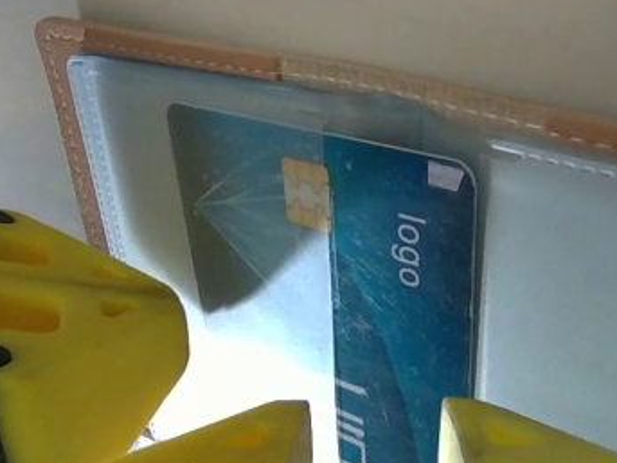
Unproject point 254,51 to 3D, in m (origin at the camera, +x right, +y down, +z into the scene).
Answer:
(-0.009, -0.029, 0.112)

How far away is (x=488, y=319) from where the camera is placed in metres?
0.10

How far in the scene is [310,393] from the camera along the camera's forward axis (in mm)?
126

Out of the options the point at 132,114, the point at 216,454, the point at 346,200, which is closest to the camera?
the point at 216,454

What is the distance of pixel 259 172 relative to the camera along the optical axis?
0.11m

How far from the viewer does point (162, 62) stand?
12.4 centimetres

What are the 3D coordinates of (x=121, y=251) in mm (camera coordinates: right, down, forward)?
(-37, 4, 145)

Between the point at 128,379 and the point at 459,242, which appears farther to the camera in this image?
the point at 128,379

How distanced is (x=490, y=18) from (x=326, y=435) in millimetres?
78

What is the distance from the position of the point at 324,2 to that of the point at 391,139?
0.92 inches

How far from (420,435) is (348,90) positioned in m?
0.06

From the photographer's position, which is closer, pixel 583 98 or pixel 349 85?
pixel 583 98

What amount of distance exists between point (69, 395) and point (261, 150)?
44 mm

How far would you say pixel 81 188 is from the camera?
155mm

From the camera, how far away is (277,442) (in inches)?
3.14

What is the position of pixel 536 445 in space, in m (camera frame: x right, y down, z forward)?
(0.025, 0.023, 0.076)

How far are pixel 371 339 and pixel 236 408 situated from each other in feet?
0.15

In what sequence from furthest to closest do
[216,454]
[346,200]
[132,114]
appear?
[132,114] > [346,200] > [216,454]

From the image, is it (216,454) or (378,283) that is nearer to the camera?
(216,454)

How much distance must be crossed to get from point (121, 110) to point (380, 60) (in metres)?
0.05

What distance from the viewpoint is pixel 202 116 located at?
0.11 metres

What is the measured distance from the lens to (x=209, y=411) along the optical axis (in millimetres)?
151

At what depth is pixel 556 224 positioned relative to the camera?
83mm
